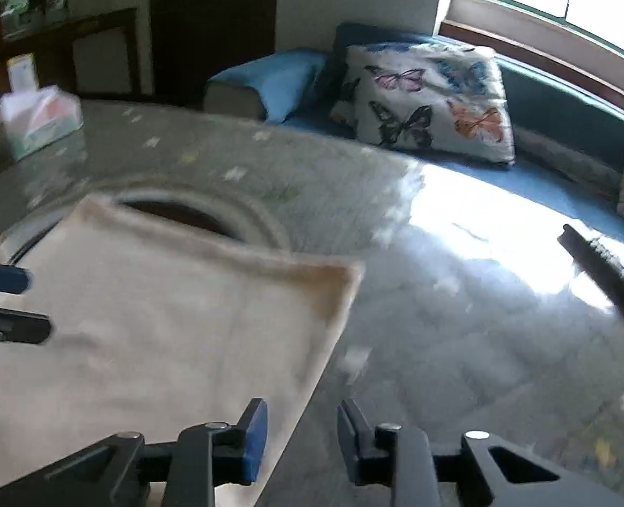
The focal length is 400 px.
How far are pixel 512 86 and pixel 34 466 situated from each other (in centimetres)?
180.7

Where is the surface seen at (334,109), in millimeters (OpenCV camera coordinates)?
(87, -551, 1459)

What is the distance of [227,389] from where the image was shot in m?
0.222

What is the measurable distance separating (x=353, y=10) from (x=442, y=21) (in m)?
0.468

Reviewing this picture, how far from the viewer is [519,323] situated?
293mm

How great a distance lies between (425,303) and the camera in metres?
0.300

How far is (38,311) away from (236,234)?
182mm

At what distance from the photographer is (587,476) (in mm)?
188

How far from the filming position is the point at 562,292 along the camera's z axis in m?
0.332

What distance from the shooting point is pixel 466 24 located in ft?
6.326

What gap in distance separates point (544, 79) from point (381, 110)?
30.34 inches

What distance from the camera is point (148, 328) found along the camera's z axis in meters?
0.256

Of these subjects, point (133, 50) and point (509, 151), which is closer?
point (509, 151)

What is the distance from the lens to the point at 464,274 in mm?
333

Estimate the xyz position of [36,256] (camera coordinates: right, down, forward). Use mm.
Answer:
(-249, -6, 302)

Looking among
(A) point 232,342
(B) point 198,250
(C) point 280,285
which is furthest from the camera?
(B) point 198,250

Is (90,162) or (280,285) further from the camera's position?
(90,162)

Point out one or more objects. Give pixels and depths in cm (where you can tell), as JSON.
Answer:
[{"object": "round glass counter", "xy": [462, 289]}, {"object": "dark brush", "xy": [615, 283], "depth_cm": 34.6}, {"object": "tissue box", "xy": [37, 121], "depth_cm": 46.7}]
